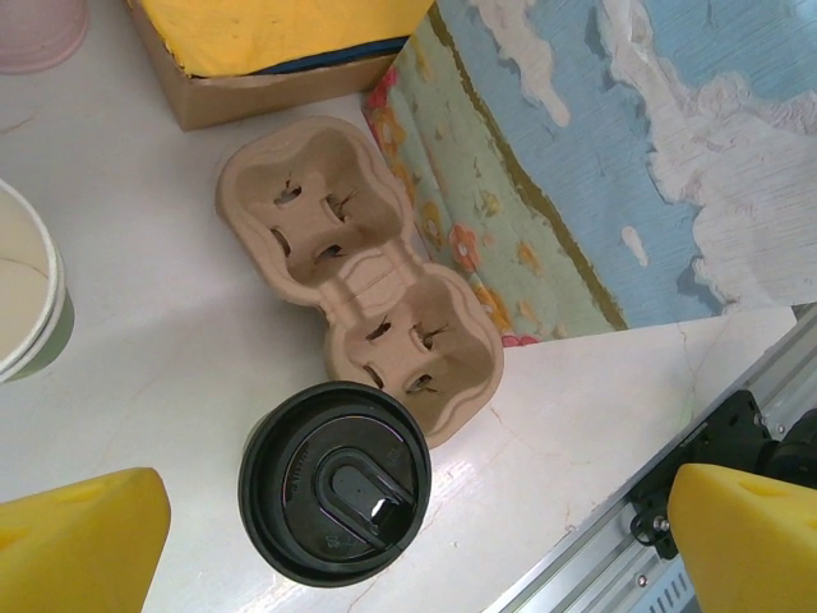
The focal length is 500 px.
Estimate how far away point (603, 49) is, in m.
0.21
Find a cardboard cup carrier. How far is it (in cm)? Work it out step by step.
Pixel: (364, 275)
Edge pixels: (268, 136), (462, 424)
Span in the image = √((462 − 268)² + (424 − 136)²) = 347 px
Real span ≈ 21.2 cm
Distance from the camera = focal length × real span / span in the image = 500 × 21.2 / 347 = 30.5 cm
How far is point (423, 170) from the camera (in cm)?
34.8
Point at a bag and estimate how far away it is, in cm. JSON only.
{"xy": [575, 165], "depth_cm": 24.8}
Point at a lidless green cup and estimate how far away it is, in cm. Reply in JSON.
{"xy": [26, 300], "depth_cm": 25.9}
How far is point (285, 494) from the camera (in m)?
0.20
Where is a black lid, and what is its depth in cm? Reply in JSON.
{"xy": [333, 484], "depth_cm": 21.2}
